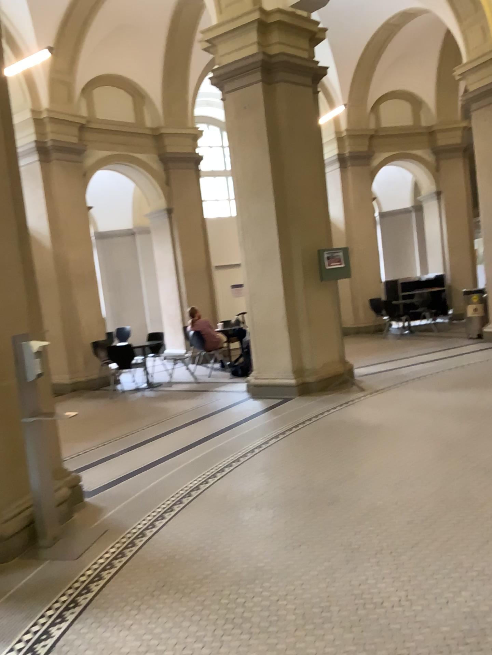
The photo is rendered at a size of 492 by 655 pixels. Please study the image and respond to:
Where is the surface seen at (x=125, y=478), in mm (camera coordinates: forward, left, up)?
(4492, 995, -1255)

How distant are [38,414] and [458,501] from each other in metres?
2.76

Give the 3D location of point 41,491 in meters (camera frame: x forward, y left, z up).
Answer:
(3.43, 1.29, -1.04)

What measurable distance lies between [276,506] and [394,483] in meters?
0.84

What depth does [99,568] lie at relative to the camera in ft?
10.1

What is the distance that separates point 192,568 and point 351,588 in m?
0.87

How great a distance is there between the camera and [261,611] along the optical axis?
97.8 inches

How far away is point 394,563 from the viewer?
2762 millimetres

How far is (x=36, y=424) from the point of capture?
3434 mm

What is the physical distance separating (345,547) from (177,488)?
5.19 ft

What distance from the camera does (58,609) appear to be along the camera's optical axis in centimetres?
270

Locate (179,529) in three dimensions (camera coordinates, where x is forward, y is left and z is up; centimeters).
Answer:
(343, 42, -128)

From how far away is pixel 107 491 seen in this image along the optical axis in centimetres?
425

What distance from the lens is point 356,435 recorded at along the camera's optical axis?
16.3ft

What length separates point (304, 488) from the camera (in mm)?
3861

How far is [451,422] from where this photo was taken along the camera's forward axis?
4988 mm

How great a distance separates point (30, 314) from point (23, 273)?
0.99 feet
